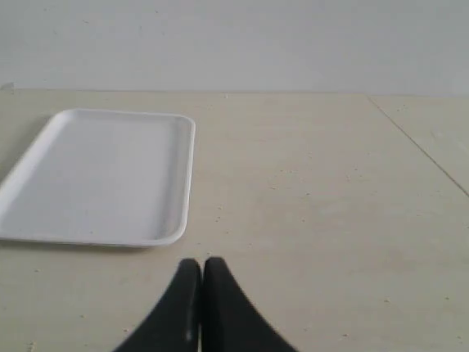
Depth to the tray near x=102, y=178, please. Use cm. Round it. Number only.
46
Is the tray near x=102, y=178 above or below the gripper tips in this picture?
above
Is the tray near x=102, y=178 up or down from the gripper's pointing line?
down
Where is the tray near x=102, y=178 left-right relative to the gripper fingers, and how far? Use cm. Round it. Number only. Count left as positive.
11
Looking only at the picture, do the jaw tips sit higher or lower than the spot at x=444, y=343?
higher
